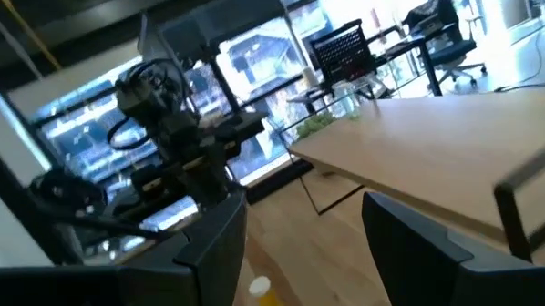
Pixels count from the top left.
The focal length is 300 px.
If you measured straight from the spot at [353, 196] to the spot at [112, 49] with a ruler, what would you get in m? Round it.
roughly 3.5 metres

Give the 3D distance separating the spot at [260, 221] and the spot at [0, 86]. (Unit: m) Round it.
roughly 3.8 metres

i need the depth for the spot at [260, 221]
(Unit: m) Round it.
roughly 0.6 metres

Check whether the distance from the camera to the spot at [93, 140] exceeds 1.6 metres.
yes

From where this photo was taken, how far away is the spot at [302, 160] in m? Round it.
roughly 0.8 metres

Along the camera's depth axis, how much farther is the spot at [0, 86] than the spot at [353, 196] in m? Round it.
roughly 2.5 metres

